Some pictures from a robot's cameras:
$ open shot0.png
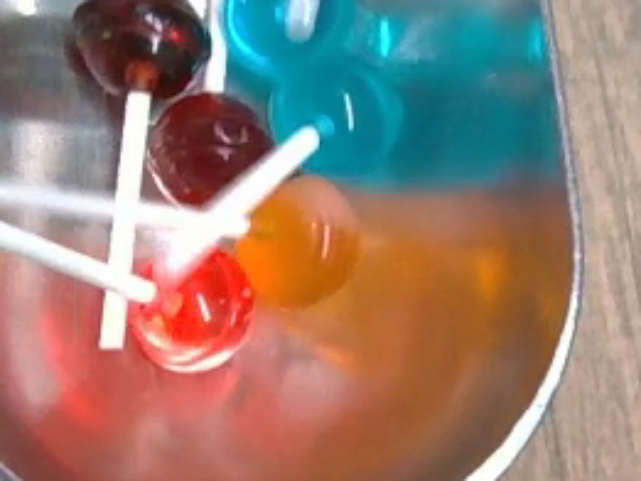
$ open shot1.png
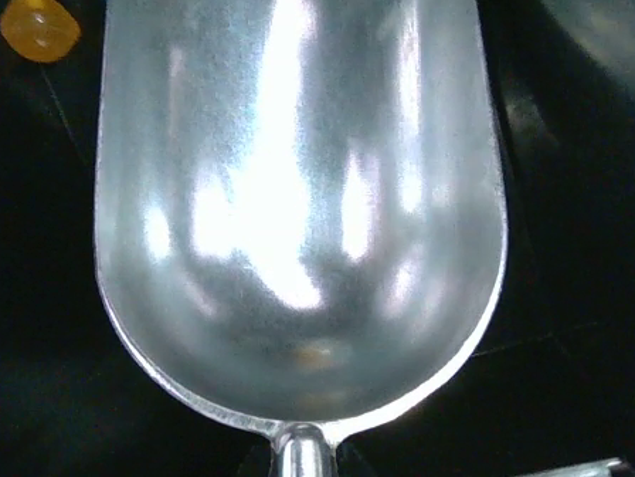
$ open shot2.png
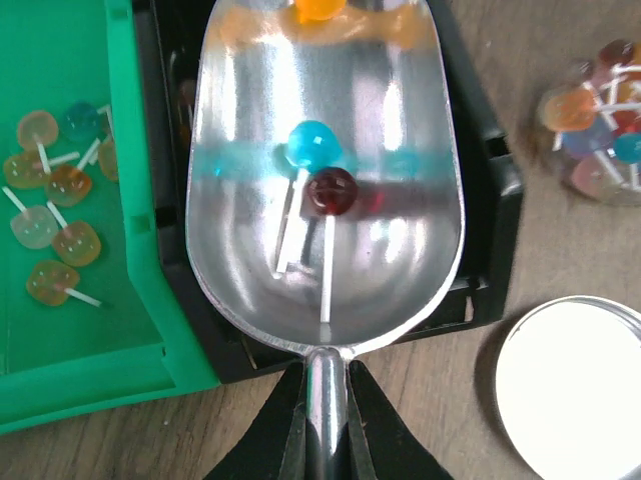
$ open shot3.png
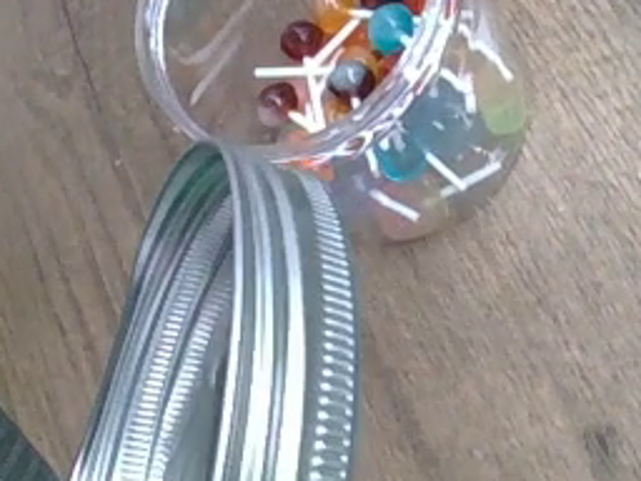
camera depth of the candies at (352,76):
313mm
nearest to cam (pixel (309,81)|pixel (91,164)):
pixel (309,81)
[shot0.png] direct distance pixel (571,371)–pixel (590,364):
5mm
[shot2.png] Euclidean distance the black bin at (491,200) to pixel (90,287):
194mm
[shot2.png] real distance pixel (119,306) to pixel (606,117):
259mm
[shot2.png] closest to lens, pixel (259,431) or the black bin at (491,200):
pixel (259,431)
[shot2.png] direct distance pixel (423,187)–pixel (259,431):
100mm
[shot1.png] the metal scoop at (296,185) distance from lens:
115mm
